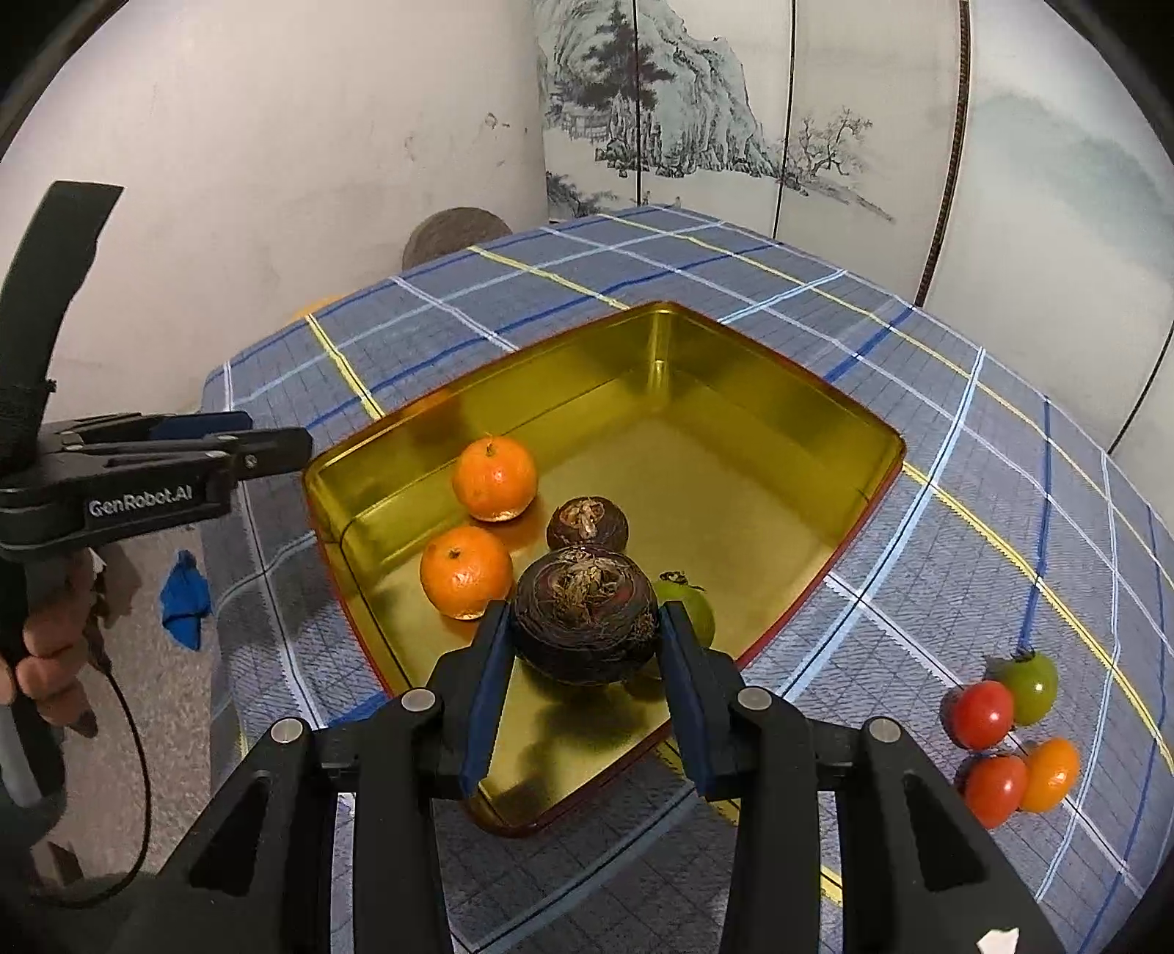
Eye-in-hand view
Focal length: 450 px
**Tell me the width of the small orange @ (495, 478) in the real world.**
3.9 cm

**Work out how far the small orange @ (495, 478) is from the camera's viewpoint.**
19.5 cm

